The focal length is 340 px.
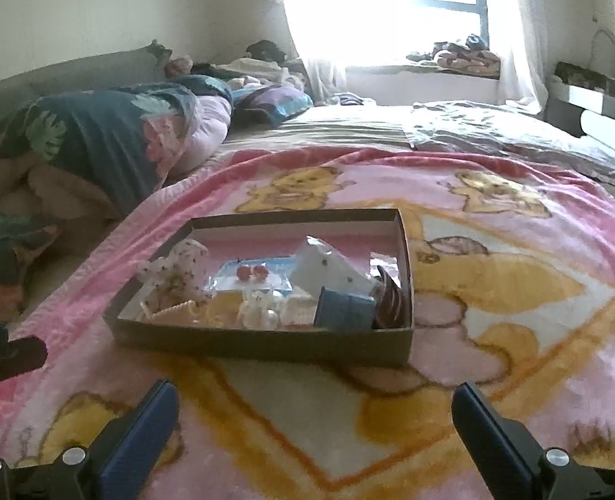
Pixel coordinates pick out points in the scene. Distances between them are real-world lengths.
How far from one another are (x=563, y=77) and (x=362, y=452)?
10.275 feet

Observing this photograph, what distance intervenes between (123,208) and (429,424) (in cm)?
60.0

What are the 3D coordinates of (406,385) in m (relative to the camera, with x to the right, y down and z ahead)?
(0.077, 0.103, 0.238)

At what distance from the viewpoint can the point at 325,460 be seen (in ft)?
0.617

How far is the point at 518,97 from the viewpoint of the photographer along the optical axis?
86.02 inches

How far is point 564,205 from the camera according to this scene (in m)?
0.486

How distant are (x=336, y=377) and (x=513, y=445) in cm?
19.8

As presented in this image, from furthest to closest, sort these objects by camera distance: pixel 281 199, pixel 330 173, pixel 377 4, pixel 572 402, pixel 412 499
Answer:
pixel 377 4, pixel 330 173, pixel 281 199, pixel 572 402, pixel 412 499

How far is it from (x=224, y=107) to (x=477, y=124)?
934 millimetres

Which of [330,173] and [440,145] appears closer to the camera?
[330,173]

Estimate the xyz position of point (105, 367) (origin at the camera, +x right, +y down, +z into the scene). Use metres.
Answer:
(-0.205, 0.111, 0.281)

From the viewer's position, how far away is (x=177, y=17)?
2.088 m

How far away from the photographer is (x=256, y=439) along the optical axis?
20.7 centimetres

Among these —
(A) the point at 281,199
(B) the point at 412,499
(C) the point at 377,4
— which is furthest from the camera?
(C) the point at 377,4

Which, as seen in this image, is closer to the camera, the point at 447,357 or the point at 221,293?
the point at 447,357

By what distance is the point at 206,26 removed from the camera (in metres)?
2.466

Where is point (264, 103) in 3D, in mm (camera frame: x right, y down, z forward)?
(-183, -623, 1327)

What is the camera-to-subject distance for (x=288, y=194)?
61.3cm

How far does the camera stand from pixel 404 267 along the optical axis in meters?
0.325

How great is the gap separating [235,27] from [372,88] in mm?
1321

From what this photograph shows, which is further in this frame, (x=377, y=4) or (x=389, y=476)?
(x=377, y=4)

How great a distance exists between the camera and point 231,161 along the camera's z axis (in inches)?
30.98

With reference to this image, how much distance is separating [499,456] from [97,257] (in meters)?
0.594
